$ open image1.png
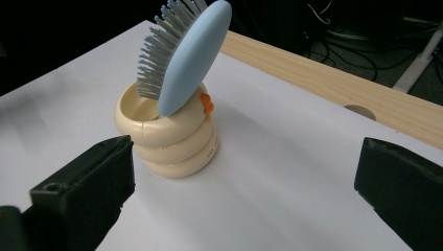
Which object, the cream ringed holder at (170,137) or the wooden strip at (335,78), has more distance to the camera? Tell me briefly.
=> That's the wooden strip.
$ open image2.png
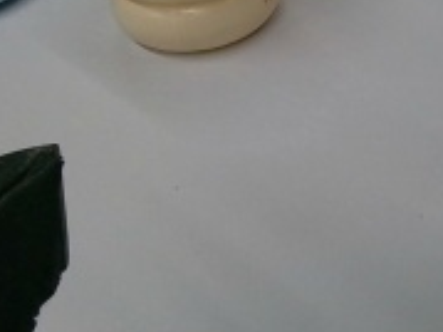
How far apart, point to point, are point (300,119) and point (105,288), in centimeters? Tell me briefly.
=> Best guess: 11.7 cm.
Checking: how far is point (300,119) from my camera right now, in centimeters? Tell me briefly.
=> I'd estimate 26.1 cm.
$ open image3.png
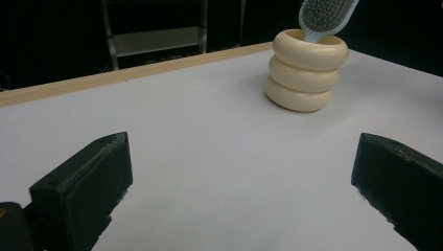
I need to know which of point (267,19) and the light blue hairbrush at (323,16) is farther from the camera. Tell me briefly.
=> I'd go with point (267,19).
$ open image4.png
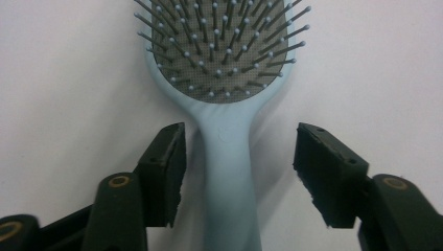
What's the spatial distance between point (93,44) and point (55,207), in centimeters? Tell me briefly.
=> approx 8.7 cm
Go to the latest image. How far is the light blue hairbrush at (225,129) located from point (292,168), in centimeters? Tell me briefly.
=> 5.2 cm
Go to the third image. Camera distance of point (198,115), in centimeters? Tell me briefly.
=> Point (198,115) sits about 31.4 cm away.
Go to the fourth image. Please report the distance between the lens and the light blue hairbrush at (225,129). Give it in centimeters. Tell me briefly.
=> Somewhere near 8.7 cm.
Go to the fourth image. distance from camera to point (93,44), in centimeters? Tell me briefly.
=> Its depth is about 12.2 cm.
